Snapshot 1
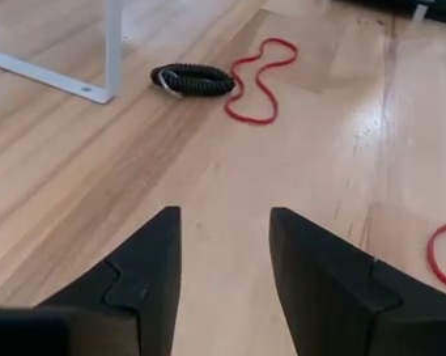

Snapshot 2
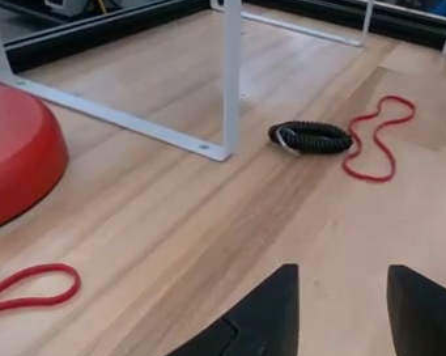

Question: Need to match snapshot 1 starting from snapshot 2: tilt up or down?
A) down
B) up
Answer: A

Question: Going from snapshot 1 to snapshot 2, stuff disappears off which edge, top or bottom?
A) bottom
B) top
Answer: A

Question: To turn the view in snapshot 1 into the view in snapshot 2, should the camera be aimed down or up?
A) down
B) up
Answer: B

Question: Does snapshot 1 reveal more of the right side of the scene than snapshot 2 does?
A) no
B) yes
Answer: B

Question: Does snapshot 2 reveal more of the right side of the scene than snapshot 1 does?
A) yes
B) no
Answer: B

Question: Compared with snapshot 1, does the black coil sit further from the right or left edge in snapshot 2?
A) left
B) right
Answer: A

